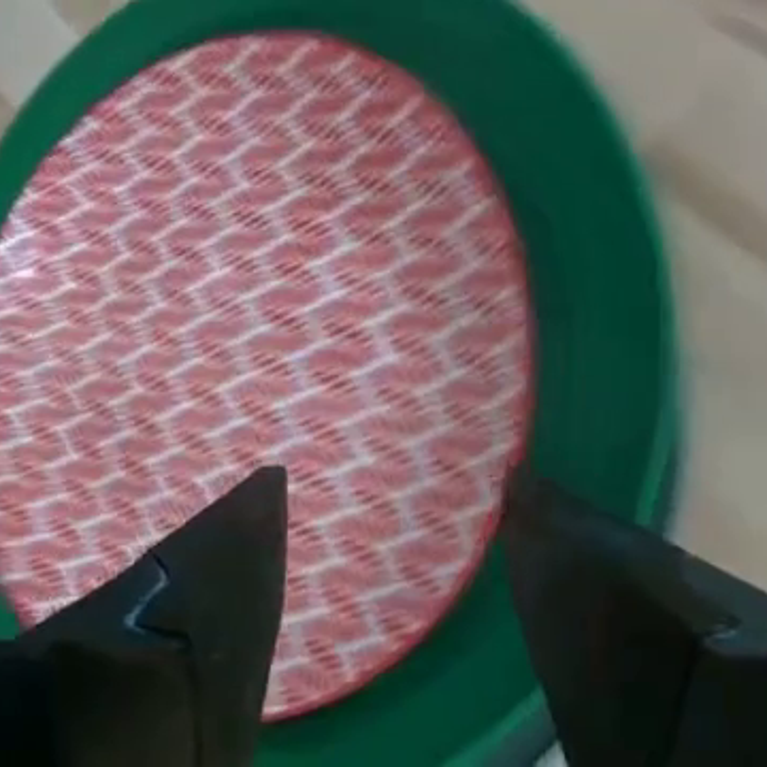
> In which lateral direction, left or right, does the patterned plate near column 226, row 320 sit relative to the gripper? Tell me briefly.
Left for the patterned plate near column 226, row 320.
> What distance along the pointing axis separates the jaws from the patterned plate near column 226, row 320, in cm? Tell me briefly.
The patterned plate near column 226, row 320 is 12.1 centimetres ahead.
